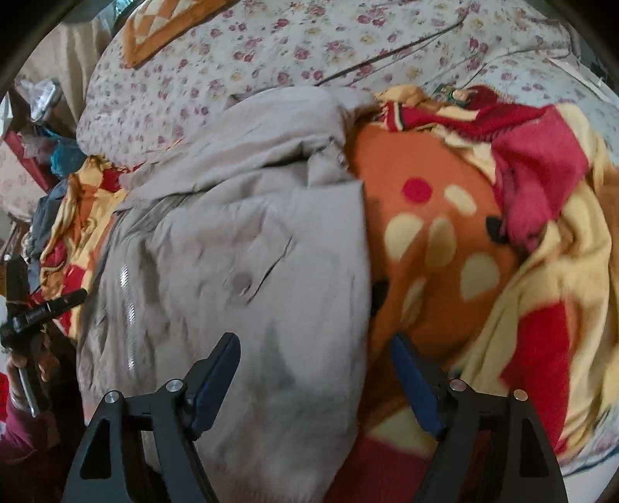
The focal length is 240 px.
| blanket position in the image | (464, 248) |
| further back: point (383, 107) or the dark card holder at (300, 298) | not in view |
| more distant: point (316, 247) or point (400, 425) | point (316, 247) |
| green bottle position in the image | green bottle not found |
